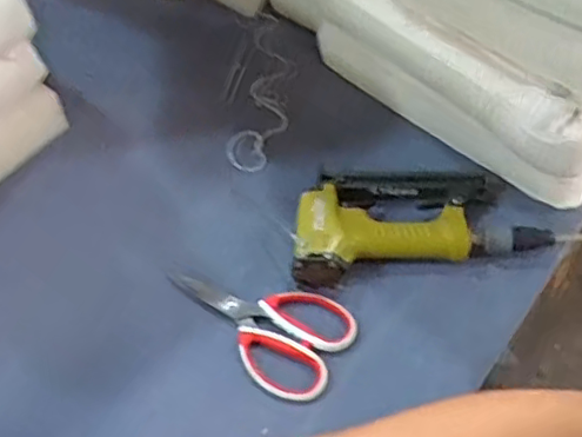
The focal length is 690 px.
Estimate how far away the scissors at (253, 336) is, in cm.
63.6
